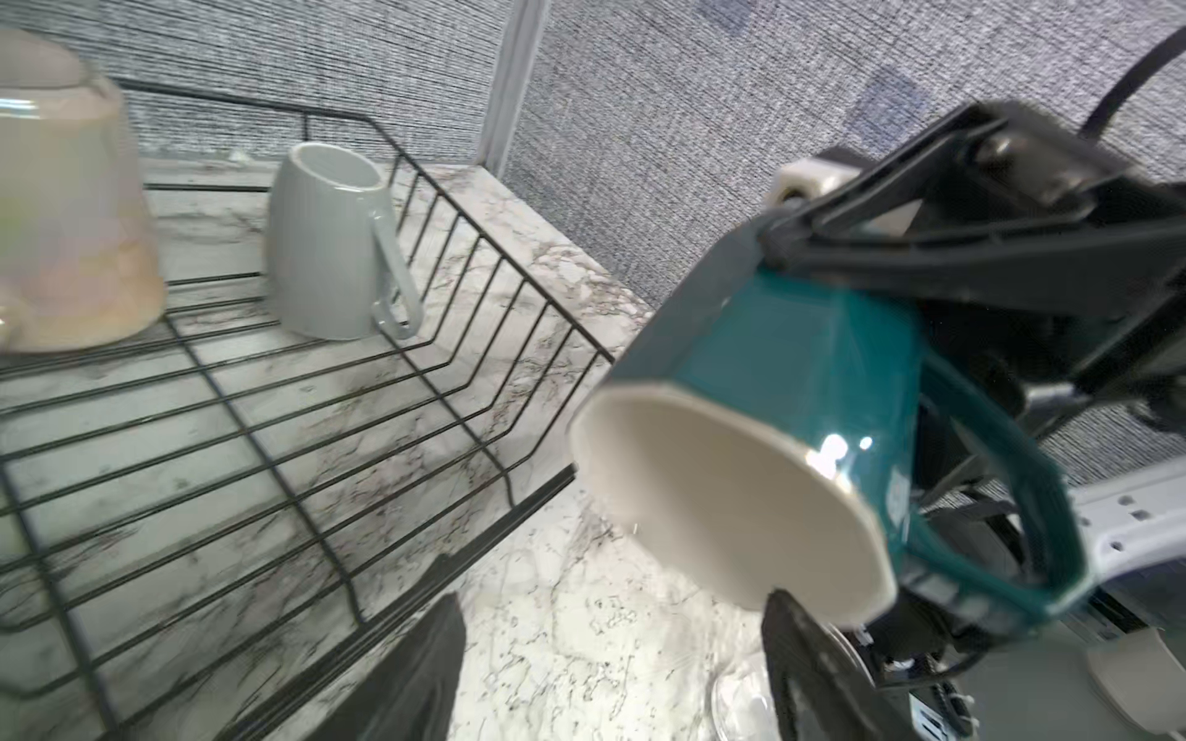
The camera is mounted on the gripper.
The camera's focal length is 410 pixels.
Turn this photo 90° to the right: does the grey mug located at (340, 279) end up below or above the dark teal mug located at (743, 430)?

Above

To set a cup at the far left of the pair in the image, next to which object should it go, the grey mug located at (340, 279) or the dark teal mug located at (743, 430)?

The grey mug

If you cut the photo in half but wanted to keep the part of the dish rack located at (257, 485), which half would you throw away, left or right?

Right

